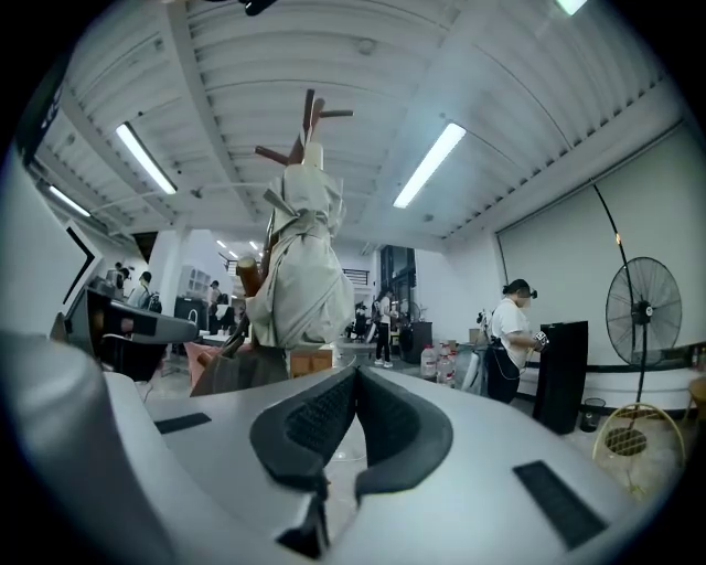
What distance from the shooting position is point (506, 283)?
2282 millimetres

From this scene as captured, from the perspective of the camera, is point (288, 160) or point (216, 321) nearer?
point (288, 160)

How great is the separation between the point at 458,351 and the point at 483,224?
93.63 inches

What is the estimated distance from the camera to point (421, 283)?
4542mm

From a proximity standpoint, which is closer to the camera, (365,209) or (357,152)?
(357,152)

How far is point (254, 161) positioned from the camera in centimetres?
176.1

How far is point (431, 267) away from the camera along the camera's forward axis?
415.4cm

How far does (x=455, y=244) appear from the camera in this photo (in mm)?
3358

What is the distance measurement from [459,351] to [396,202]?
8.358 feet

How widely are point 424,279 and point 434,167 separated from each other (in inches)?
134.07

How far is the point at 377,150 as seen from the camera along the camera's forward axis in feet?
5.627

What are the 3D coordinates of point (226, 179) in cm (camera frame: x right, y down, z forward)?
(-172.7, -140.0, 171.2)

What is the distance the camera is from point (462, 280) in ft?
10.266

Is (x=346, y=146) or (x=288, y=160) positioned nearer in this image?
(x=288, y=160)

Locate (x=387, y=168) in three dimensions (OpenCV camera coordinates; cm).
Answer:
(44.8, -151.8, 193.5)

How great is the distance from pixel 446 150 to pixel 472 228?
7.255 feet

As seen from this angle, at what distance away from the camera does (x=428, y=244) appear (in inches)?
140.07

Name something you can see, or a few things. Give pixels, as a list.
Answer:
- umbrella [299, 266]
